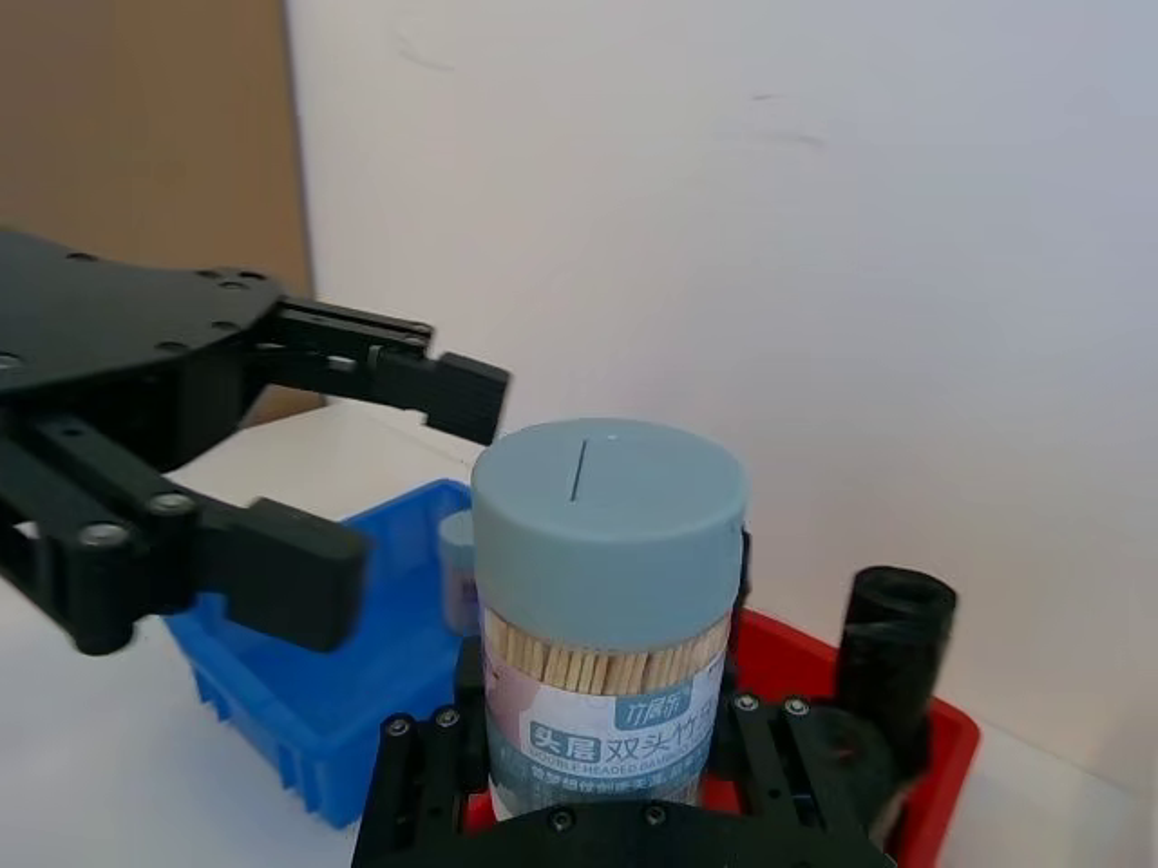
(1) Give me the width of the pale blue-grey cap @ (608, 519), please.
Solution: 4.2 centimeters
